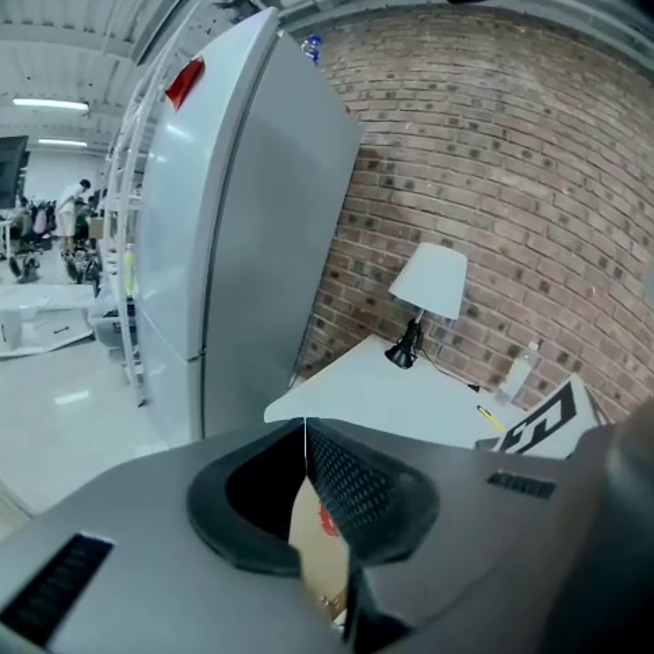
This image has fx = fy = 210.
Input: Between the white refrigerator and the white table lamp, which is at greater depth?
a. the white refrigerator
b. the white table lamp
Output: b. the white table lamp
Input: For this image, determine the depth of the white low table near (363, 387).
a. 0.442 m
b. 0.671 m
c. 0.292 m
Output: a. 0.442 m
